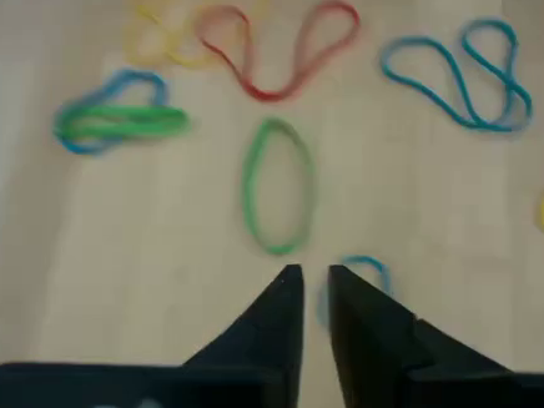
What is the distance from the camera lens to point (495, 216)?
0.198 m

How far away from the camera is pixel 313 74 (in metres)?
0.234

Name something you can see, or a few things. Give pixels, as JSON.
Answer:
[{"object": "green oval rubber band", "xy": [275, 202]}]

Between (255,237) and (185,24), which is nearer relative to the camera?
(255,237)

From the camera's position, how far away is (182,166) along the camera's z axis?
0.226 m

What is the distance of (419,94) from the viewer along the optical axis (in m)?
0.223

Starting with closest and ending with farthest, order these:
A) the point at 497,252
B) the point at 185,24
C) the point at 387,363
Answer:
the point at 387,363
the point at 497,252
the point at 185,24

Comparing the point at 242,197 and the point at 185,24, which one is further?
the point at 185,24

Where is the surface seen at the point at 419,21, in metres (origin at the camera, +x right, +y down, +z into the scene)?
(0.086, -0.105, 0.236)

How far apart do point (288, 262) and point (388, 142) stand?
8.3 centimetres

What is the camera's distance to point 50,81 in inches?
10.02

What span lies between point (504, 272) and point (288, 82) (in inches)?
5.88

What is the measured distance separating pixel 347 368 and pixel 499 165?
0.544 ft

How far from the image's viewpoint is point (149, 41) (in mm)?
255

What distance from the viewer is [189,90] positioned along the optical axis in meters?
0.240

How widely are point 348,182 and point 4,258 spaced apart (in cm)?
19.4

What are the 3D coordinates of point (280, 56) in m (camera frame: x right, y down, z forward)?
(0.005, -0.087, 0.240)

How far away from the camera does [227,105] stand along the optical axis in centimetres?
23.4
